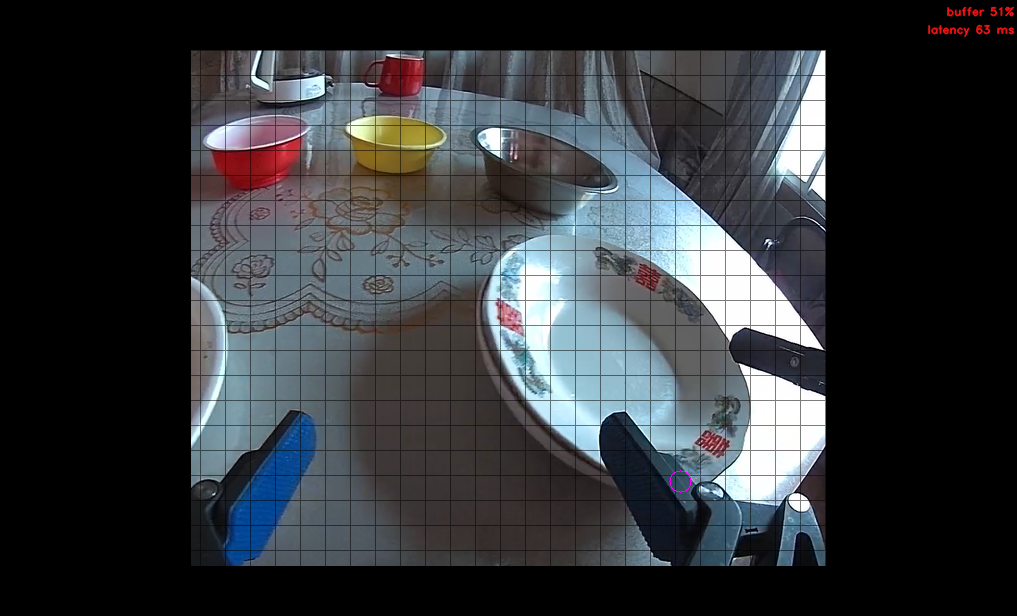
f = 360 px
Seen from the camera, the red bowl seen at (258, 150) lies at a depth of 9.4 inches.
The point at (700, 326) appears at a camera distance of 10.2 inches.
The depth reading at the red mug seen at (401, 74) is 23.1 inches.
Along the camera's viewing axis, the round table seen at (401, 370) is 7.7 inches out.
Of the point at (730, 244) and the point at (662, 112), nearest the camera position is the point at (730, 244).
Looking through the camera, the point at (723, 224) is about 83.8 inches away.
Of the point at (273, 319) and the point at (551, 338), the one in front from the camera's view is the point at (273, 319).
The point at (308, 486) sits 5.2 inches from the camera.
